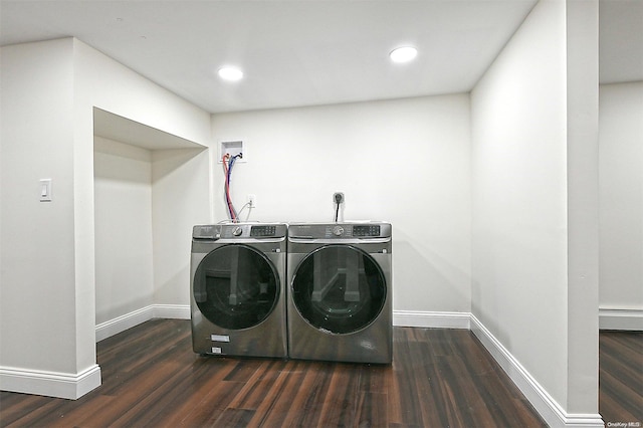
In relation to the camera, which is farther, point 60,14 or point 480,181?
point 480,181

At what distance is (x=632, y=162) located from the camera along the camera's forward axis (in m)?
2.64

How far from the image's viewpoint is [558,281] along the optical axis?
4.64 feet

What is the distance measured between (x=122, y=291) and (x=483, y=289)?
3.03m

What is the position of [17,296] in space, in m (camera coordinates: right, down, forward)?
(-1.76, 0.48, 1.87)

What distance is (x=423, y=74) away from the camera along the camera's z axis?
2354 mm

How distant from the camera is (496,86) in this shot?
2.11 metres

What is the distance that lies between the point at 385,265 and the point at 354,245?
0.77 ft

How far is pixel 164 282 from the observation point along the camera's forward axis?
10.5 ft

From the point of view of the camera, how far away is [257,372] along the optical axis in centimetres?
207

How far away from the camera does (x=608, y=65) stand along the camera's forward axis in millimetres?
2357

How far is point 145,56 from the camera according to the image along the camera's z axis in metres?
2.02

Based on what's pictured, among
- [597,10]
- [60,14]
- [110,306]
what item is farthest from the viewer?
[110,306]

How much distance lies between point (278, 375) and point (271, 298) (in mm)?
472

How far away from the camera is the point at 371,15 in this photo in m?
1.63

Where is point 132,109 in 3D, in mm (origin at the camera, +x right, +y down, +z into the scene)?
(-1289, -715, 2195)

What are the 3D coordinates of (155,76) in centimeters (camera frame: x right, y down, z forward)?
(-119, -98, 231)

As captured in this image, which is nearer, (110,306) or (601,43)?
(601,43)

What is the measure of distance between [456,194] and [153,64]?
8.22ft

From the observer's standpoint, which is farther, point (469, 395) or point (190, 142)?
point (190, 142)

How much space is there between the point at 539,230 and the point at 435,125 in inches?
58.6

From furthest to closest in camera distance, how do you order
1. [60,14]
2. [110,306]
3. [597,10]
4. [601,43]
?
[110,306]
[601,43]
[60,14]
[597,10]

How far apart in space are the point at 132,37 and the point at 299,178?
5.35 ft
